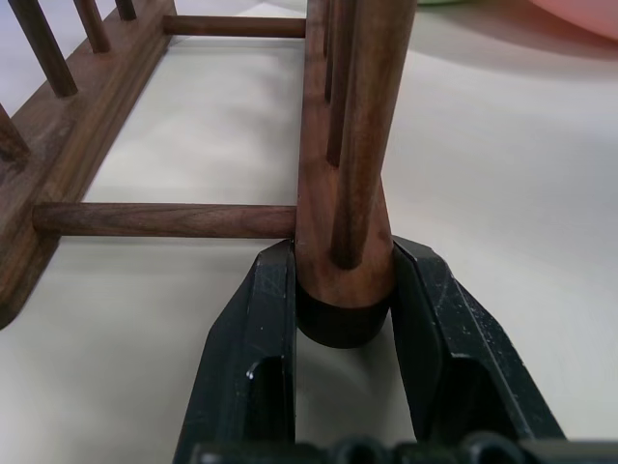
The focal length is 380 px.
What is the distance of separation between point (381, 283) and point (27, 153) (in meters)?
0.125

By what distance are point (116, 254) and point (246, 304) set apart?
5.7 cm

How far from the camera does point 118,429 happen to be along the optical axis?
82 millimetres

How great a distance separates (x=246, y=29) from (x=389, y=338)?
0.608 ft

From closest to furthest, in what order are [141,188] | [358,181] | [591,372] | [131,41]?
[358,181], [591,372], [141,188], [131,41]

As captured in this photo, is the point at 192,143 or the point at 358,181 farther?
the point at 192,143

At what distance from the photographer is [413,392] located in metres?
0.079

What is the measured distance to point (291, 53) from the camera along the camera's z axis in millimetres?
207

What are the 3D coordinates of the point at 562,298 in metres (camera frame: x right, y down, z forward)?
(0.072, 0.018, 0.107)

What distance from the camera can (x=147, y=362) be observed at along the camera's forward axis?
0.299 ft

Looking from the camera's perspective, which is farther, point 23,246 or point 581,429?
point 23,246

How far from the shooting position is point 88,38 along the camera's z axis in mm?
173

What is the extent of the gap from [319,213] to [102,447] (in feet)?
0.238

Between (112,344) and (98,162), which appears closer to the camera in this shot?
(112,344)

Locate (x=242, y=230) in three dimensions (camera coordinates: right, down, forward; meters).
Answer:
(-0.020, -0.001, 0.114)

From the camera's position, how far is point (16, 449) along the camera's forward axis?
0.263 ft

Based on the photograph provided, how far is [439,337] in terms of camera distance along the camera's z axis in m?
0.065

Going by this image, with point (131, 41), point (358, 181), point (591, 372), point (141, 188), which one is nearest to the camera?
point (358, 181)

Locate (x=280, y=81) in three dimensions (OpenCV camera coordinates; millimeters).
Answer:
(-14, -74, 185)

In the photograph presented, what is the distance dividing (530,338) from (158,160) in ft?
0.435

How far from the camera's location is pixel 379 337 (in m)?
0.089

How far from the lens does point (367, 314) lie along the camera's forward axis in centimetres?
8.7
